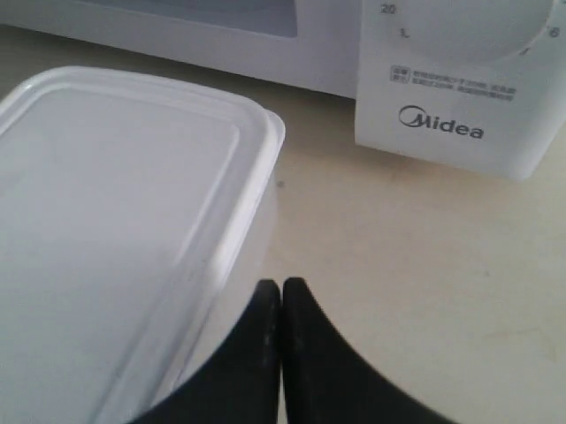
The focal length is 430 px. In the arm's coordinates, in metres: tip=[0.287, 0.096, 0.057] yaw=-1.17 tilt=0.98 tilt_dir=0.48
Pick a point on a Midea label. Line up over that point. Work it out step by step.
Midea label: at (441, 124)
Spot straight below the gripper: (295, 374)
Error right in the picture ≈ 0.069 m
Error up in the picture ≈ 0.096 m
Picture right, in the arm's axes = (cos(yaw), sin(yaw)) = (cos(-1.17), sin(-1.17)) = (0.390, -0.921)
Picture up, in the arm's axes = (-sin(yaw), cos(yaw)) = (0.921, 0.390)
Move = error right * picture right + error up * picture up = 0.069 * (0.390, -0.921) + 0.096 * (0.921, 0.390) = (0.115, -0.026) m
Target = tip + move = (0.287, 0.096) + (0.115, -0.026) = (0.402, 0.070) m
Distance to move = sqrt(0.115^2 + (-0.026)^2) = 0.118 m
Lined up before moving (within 0.02 m)? 0.118 >= 0.02, so no
